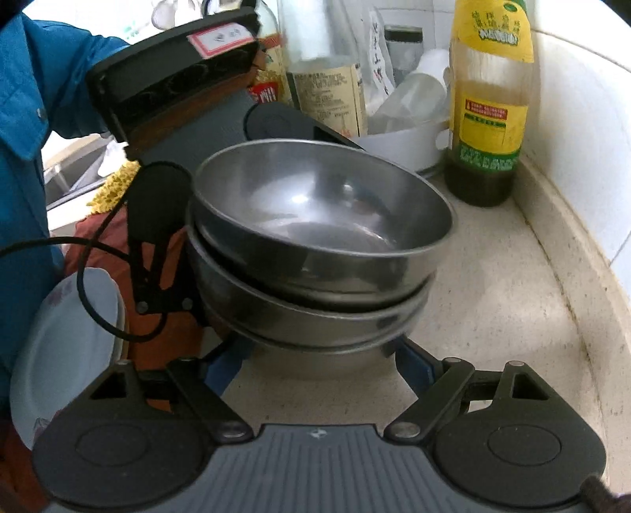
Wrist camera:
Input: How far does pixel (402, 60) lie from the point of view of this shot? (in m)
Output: The depth of pixel (402, 60) is 0.322m.
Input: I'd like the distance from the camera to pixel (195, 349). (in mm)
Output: The range from the camera to pixel (195, 349) is 187mm.
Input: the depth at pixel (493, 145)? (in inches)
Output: Pixel (493, 145) has a depth from the camera of 8.0in.
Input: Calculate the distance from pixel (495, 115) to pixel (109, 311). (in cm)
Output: Pixel (109, 311) lies at a distance from pixel (495, 115) of about 36.7cm.
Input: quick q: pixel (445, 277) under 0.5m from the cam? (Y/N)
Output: Y.
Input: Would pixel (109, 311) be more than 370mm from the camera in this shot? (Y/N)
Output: N.
